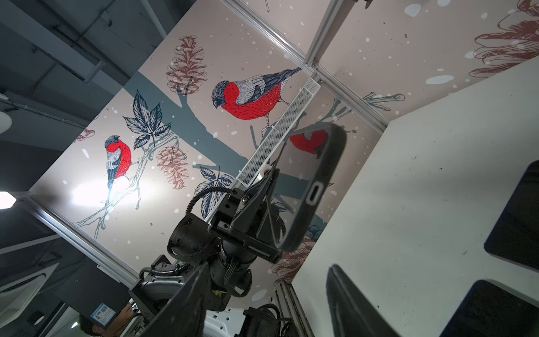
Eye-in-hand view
to point at the port cutout seen at [316, 192] how must the gripper move in left right and up down
right by 2.6 centimetres, up by 3.3 centimetres
Along the approach direction, how far must the gripper still advance to reach the port cutout seen at [316, 192]?
1.8 centimetres
